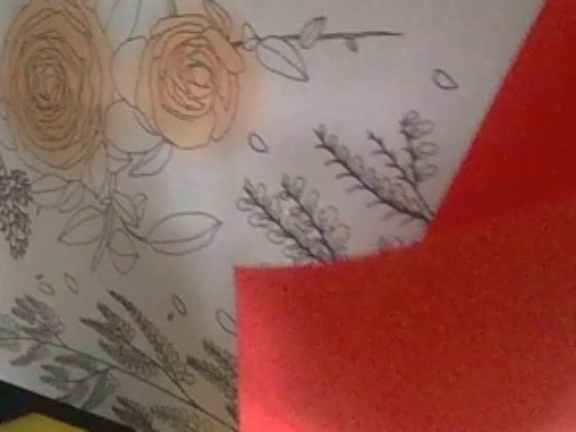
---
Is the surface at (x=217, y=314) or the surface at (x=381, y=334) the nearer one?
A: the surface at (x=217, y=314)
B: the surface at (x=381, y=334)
B
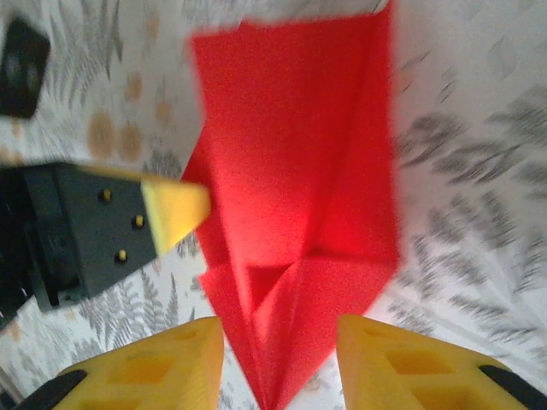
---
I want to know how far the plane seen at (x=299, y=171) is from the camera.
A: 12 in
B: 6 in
B
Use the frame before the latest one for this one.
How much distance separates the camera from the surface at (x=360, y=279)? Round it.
5 in.
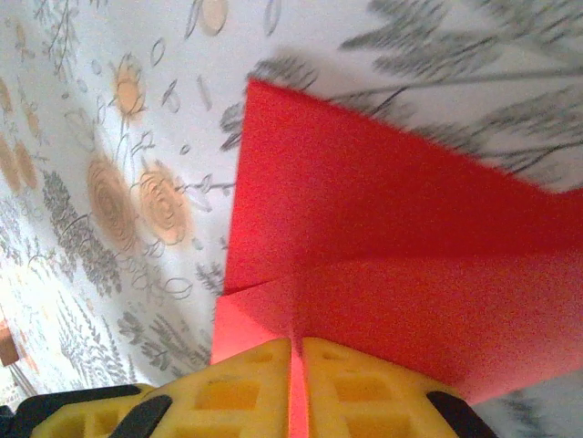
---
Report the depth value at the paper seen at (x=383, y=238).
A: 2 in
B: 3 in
B
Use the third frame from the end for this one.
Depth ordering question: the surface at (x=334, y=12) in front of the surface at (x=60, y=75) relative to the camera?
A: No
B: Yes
B
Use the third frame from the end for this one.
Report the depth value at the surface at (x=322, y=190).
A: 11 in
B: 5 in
B
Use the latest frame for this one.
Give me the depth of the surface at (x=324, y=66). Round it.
3 in.
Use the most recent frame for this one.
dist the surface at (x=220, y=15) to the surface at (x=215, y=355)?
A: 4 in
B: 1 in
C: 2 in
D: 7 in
A
